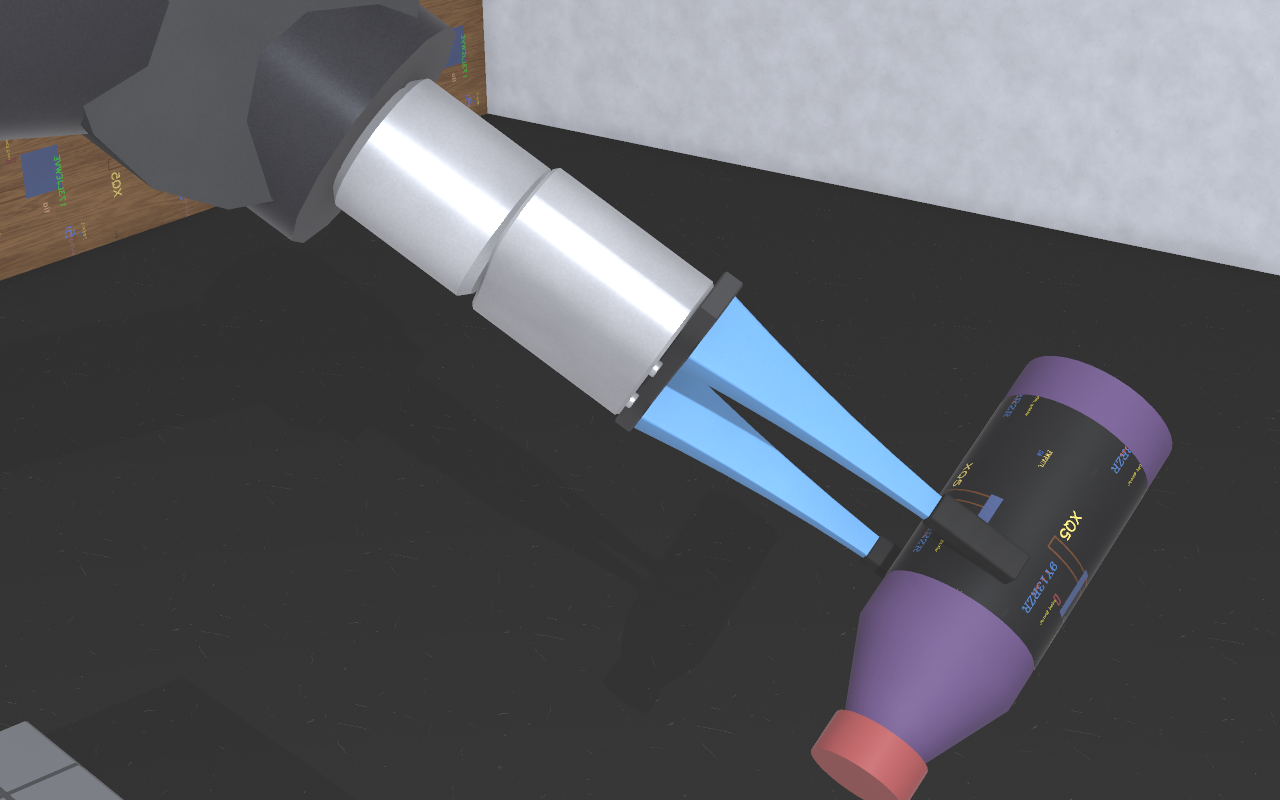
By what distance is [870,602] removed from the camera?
586mm

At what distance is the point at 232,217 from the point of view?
367.2 centimetres

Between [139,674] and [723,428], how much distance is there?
1.744 metres

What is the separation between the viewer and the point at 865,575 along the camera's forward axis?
2426 millimetres

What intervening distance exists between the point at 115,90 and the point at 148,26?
0.019 metres

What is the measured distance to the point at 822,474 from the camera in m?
2.677

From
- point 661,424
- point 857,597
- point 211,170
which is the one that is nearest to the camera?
point 211,170

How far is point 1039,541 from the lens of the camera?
57.7cm

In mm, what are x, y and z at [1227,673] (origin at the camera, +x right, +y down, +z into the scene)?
(628, 292, 2214)

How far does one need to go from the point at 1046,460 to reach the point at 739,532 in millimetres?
1951

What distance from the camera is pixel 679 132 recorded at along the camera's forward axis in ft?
13.051

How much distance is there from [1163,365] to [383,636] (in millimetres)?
1283

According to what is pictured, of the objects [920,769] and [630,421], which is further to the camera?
[630,421]

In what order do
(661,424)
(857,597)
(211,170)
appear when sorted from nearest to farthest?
1. (211,170)
2. (661,424)
3. (857,597)

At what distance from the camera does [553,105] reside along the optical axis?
415.1 centimetres

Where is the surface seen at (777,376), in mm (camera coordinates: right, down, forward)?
(37, -6, 562)

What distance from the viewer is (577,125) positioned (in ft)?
13.549

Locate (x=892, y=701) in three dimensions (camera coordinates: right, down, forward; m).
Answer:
(0.069, 0.083, 0.567)

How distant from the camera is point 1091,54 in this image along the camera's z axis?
11.154 ft

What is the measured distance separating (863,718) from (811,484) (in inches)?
3.26

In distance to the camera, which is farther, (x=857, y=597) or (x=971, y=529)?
(x=857, y=597)

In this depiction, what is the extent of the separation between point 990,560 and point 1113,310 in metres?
2.713
